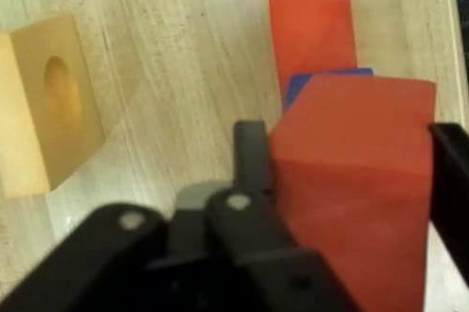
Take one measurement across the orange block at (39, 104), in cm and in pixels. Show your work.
Physical span ≈ 7.4 cm
Opposite edges: (20, 27), (59, 184)
Span in pixels = √((59 - 20)² + (184 - 27)²) = 162 px
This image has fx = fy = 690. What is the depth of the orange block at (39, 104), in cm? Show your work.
Distance = focal length × physical span / span in pixels = 690 × 7.4 / 162 = 31.5 cm
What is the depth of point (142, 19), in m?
0.36
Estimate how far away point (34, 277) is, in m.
0.10
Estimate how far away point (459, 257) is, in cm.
14.6
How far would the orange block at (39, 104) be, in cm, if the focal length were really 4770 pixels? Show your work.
Distance = focal length × physical span / span in pixels = 4770 × 7.4 / 162 = 217.9 cm
